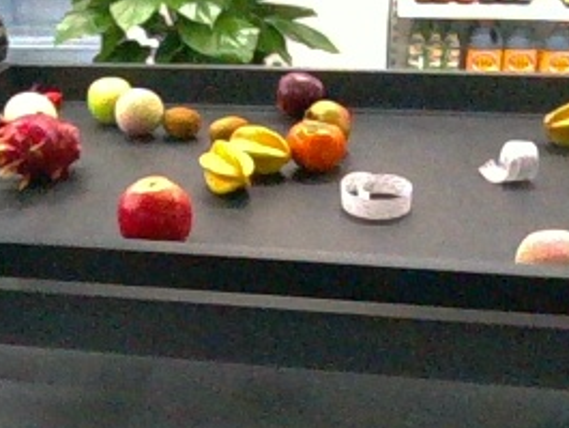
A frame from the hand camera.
What distance separates the point at (x=505, y=121) from the point at (x=125, y=132)? Give it in centimeters. No need to be exact. Don't use digits. Answer: Sixty-three centimetres
Is it more than 60 centimetres from the camera to the point at (x=190, y=411)? Answer: Yes
What distance separates the point at (x=254, y=104) from the camera? Give it in centimeters. No need to be exact. Don't use digits. Answer: One hundred fifty-seven centimetres
Along the viewing direction, how far away is the point at (x=125, y=132)? Give it in centimeters. No need to be exact. Don't use digits. Answer: One hundred forty centimetres
Distance from camera: which is greater, the point at (x=544, y=183) or the point at (x=505, y=121)? Answer: The point at (x=505, y=121)
Is the point at (x=22, y=338) more in the foreground than the point at (x=147, y=80)? Answer: Yes
Can you measure the point at (x=190, y=411) to the point at (x=254, y=104)? Give it in centimeters. No need to be exact. Don't use digits. Answer: Eighty-eight centimetres
